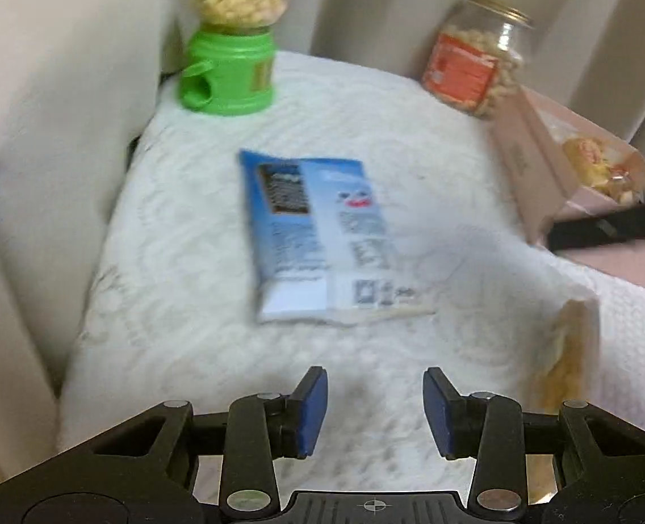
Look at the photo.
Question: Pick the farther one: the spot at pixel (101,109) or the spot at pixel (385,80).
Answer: The spot at pixel (385,80).

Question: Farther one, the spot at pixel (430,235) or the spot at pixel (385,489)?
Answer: The spot at pixel (430,235).

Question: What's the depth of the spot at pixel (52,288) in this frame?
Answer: About 0.15 meters.

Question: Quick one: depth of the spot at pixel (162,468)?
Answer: About 0.07 meters.

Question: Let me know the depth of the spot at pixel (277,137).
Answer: About 0.32 meters.

